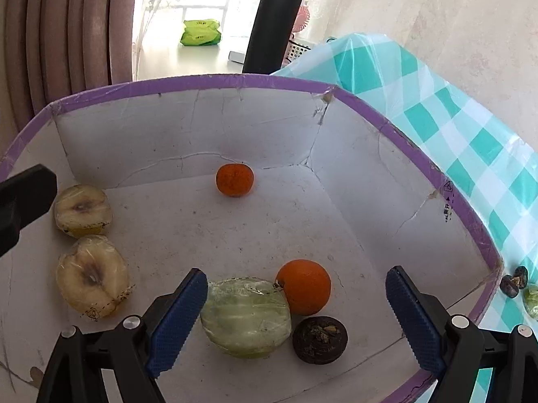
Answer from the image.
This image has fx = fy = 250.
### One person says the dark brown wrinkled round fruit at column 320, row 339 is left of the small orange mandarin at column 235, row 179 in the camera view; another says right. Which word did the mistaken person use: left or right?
left

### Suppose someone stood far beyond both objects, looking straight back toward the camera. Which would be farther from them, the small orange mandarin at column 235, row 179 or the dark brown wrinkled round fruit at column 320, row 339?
the dark brown wrinkled round fruit

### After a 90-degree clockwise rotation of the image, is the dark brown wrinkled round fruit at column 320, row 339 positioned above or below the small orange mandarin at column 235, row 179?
below

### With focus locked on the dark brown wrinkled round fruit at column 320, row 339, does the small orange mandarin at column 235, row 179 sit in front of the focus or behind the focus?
behind the focus

